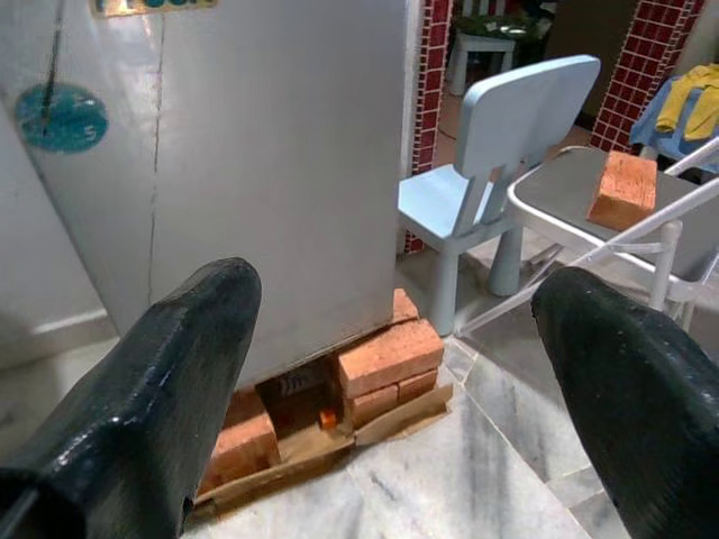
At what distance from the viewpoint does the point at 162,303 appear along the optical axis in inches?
2.95

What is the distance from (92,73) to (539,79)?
69.1 cm

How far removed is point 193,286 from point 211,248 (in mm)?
525

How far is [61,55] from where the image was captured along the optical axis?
40.6cm

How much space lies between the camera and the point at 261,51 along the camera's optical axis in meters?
0.484

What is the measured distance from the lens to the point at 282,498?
2.690 ft

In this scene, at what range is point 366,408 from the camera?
85.2 centimetres

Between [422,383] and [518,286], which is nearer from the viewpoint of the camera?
[422,383]

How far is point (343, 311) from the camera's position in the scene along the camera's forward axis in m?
0.785

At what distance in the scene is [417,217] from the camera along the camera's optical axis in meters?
1.002

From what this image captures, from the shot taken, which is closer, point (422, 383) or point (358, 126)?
point (358, 126)

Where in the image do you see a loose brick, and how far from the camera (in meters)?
[624, 189], 0.795 meters

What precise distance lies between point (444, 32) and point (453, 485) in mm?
935

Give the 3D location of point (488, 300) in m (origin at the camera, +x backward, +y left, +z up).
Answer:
(-1.176, -0.338, -0.092)

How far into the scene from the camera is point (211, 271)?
0.296ft

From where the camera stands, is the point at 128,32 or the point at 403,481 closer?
the point at 128,32

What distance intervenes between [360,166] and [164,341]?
58.5 centimetres

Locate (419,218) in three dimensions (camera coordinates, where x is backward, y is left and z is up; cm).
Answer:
(-99.9, -13.5, 10.2)
